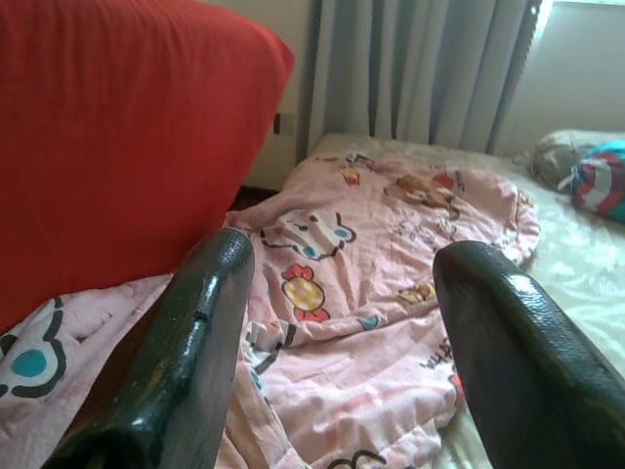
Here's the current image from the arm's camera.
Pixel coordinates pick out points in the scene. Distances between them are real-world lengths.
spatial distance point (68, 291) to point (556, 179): 1.263 m.
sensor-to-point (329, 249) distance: 0.756 m.
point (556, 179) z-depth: 1.166 m.
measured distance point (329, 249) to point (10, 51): 0.577 m.
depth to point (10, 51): 0.240 m.
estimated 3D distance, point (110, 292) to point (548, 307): 0.520 m.
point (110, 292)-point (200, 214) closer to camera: Point (110, 292).
